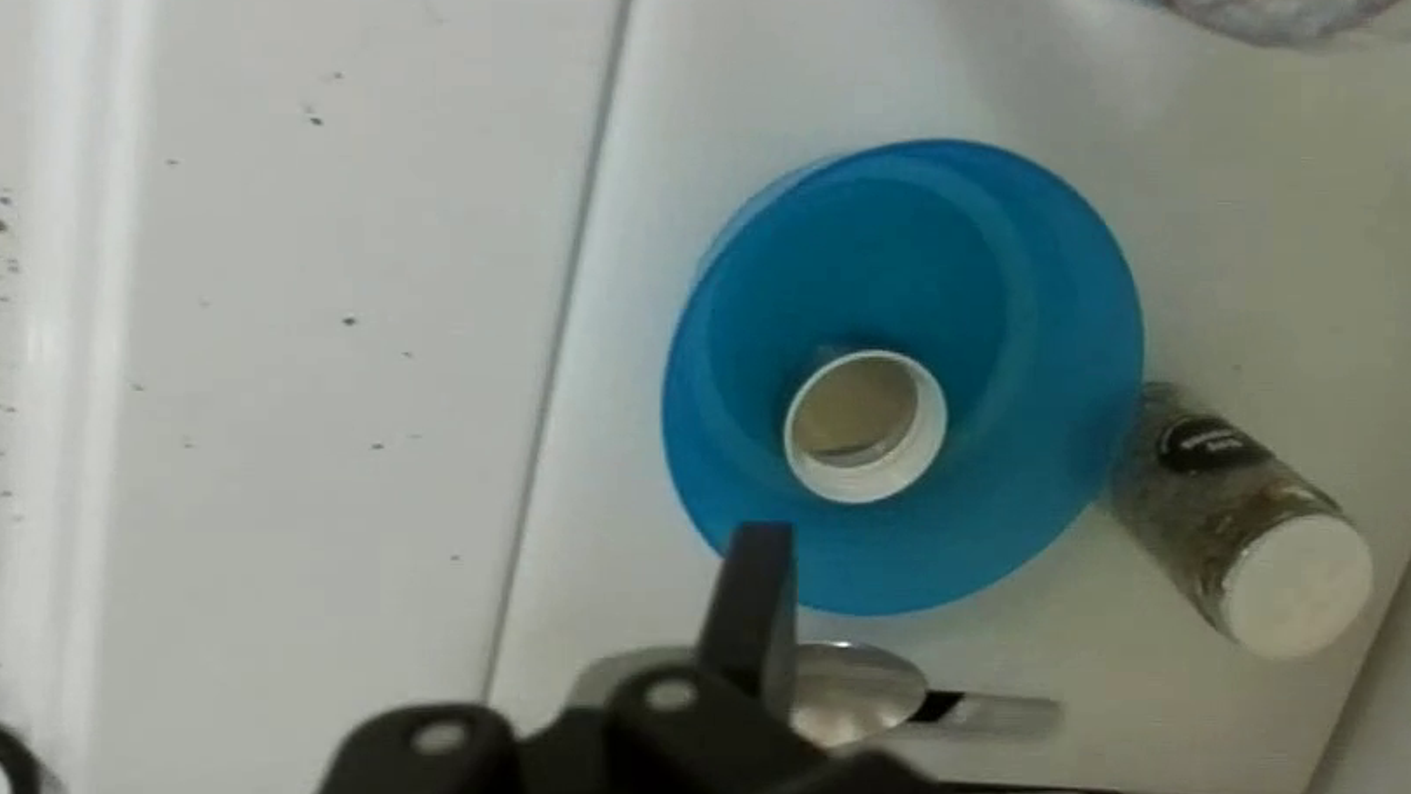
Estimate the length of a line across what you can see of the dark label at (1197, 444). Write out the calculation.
Real size ≈ 2.5 cm
Endpoints: (1156, 449), (1253, 439)
Size in the image = sqrt((1253 - 1156)^2 + (449 - 439)^2) = 98 px
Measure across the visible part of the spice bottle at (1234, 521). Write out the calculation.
Real size ≈ 4.1 cm
Endpoints: (1181, 590), (1282, 461)
Size in the image = sqrt((1282 - 1181)^2 + (590 - 461)^2) = 164 px
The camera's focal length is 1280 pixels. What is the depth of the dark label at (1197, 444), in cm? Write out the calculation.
Distance from the camera = focal length * real size / size in the image = 1280 * 2.5 / 98 = 32.7 cm
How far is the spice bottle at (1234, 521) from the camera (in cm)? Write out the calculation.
Distance from the camera = focal length * real size / size in the image = 1280 * 4.1 / 164 = 32.0 cm
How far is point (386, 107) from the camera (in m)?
0.294
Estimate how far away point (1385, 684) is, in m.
0.456
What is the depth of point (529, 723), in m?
0.361
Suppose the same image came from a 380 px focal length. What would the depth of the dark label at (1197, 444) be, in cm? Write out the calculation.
Distance from the camera = focal length * real size / size in the image = 380 * 2.5 / 98 = 9.7 cm
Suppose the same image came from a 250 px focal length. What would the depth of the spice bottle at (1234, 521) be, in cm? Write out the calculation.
Distance from the camera = focal length * real size / size in the image = 250 * 4.1 / 164 = 6.2 cm
